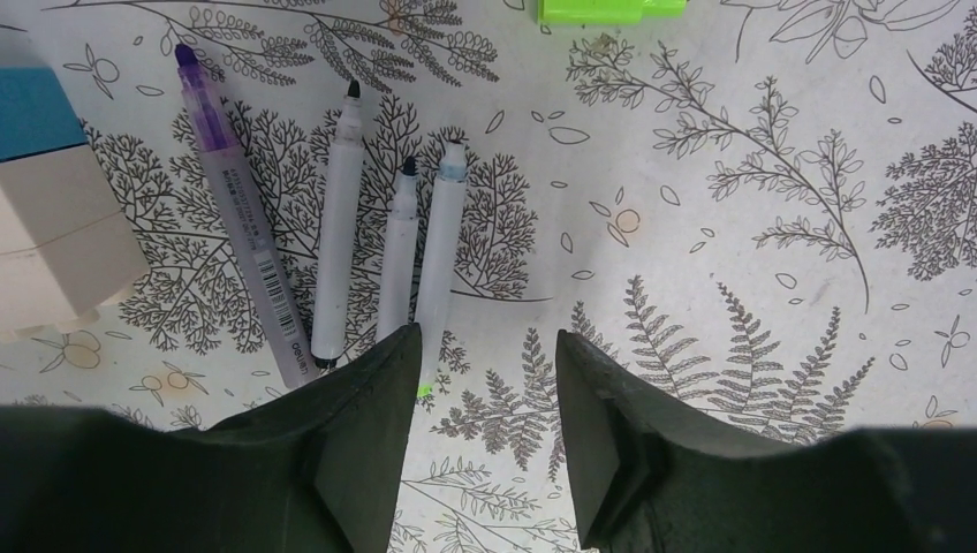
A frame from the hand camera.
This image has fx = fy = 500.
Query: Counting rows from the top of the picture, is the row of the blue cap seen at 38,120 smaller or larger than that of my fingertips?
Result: The row number is smaller for the blue cap seen at 38,120.
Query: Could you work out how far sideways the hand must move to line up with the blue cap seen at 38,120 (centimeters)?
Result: 10.8 cm left to line up with the blue cap seen at 38,120.
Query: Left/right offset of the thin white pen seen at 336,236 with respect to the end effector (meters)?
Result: Something like 0.041 m left.
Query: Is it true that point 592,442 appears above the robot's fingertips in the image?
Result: No.
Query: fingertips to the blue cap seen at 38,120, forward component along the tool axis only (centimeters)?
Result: Still 2.5 cm.
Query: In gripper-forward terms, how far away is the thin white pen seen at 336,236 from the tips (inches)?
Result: 0.7 in from the fingertips.
